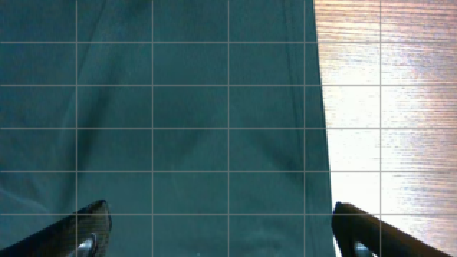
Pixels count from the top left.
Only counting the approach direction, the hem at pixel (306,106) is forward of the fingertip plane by 10.0 centimeters.
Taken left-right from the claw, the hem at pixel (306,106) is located 6.2 centimeters to the right.
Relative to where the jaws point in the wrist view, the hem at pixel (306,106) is 1.1 centimeters up.
